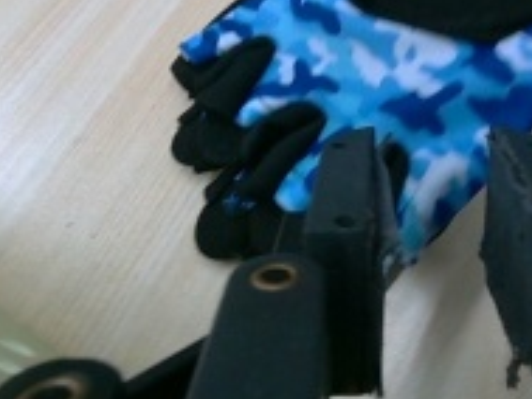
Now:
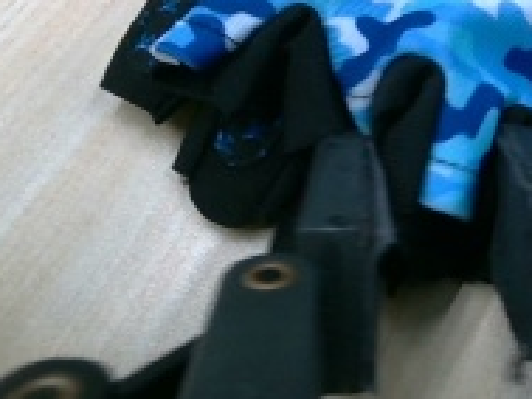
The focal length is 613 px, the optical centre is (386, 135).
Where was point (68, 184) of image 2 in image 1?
hidden
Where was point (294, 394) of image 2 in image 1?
on the gripper
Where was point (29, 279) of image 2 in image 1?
hidden
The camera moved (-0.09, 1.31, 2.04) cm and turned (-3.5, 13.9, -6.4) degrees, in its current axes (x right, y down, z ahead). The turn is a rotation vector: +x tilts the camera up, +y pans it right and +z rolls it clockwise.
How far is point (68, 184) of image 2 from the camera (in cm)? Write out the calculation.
In image 1: hidden, so can't triangulate
Estimated depth ≈ 11.5 cm
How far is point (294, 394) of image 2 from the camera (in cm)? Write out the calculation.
In image 1: it moves with the camera, so can't triangulate
Estimated depth ≈ 5.2 cm
